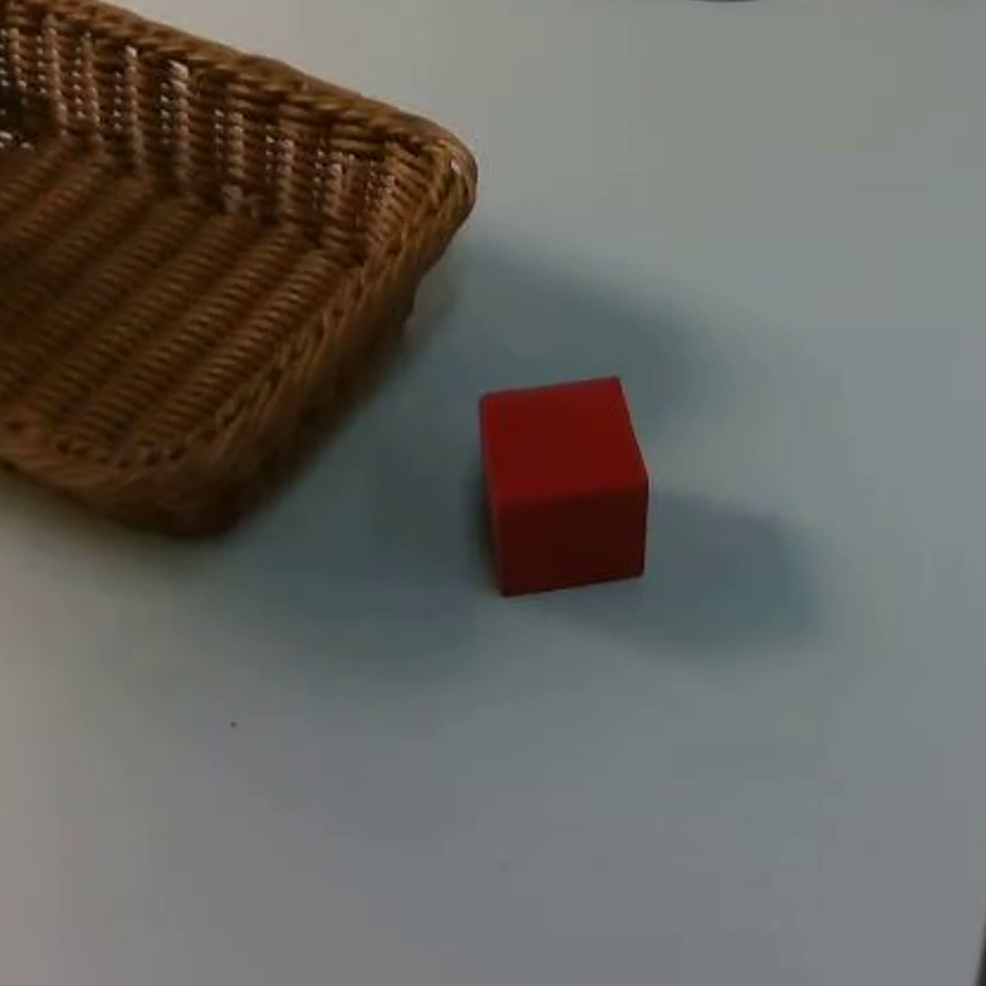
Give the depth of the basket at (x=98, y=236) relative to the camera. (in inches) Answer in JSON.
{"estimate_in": 24.3}
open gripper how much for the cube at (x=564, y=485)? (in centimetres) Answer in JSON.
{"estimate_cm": 5.1}
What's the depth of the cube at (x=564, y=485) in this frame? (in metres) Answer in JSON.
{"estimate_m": 0.459}
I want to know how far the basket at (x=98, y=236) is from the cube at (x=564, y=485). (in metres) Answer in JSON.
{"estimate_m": 0.274}
